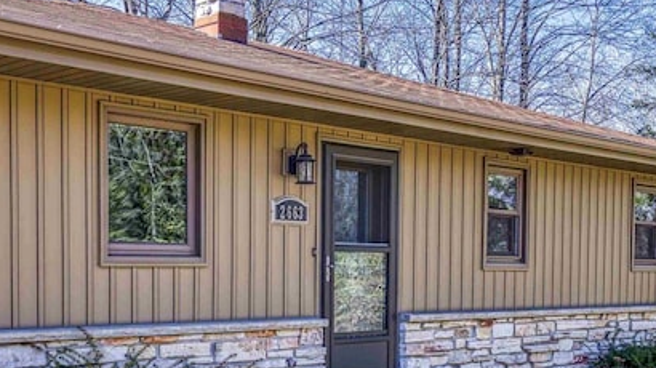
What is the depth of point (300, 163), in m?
6.88
